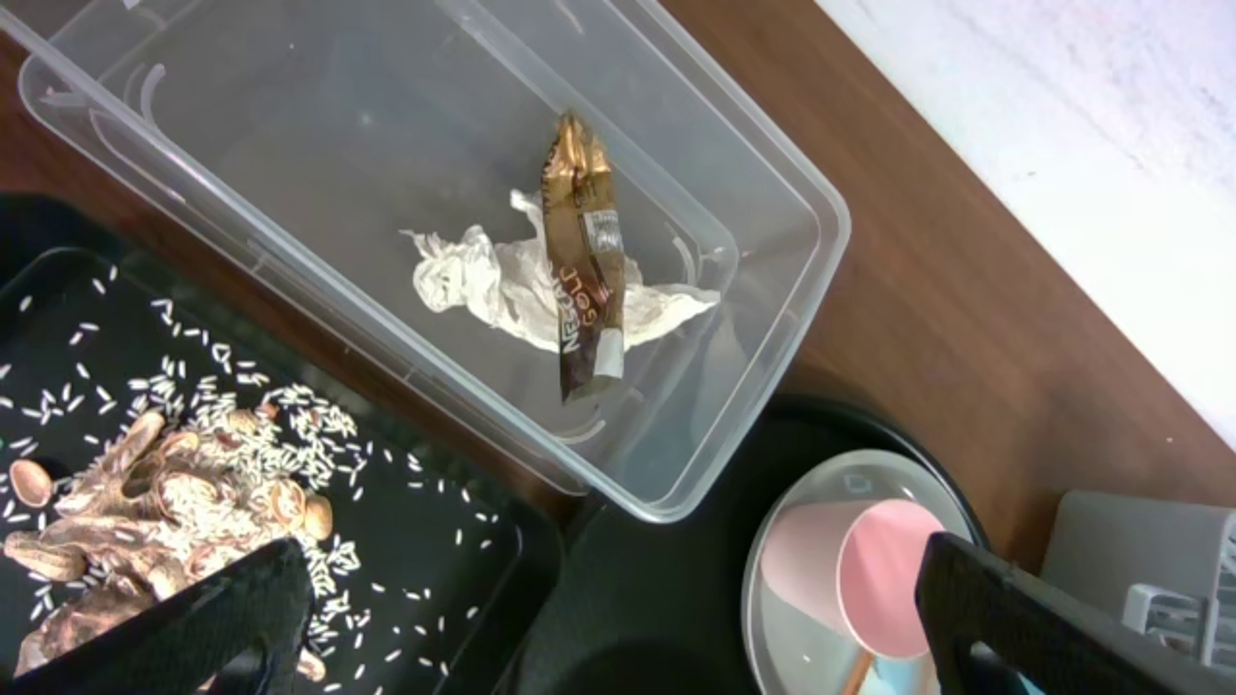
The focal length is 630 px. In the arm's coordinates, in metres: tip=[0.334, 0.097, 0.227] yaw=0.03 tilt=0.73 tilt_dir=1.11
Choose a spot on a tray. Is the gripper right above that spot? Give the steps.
Tray: pixel (456, 543)
Where the gripper would land: (431, 493)
Offset right in the image ≈ 0.013 m
Offset up in the image ≈ -0.024 m
Image right, in the arm's axes = (cos(yaw), sin(yaw)) = (cos(0.03), sin(0.03)) = (1.000, 0.030)
Image up, in the arm's axes = (-sin(yaw), cos(yaw)) = (-0.030, 1.000)
Move = offset right * image right + offset up * image up = 0.013 * (1.000, 0.030) + (-0.024) * (-0.030, 1.000) = (0.014, -0.024) m
New position = tip + move = (0.334, 0.097) + (0.014, -0.024) = (0.348, 0.073) m
Length of the move = sqrt(0.014^2 + (-0.024)^2) = 0.028 m
Lined up (within 0.02 m)? 0.028 >= 0.02, so no
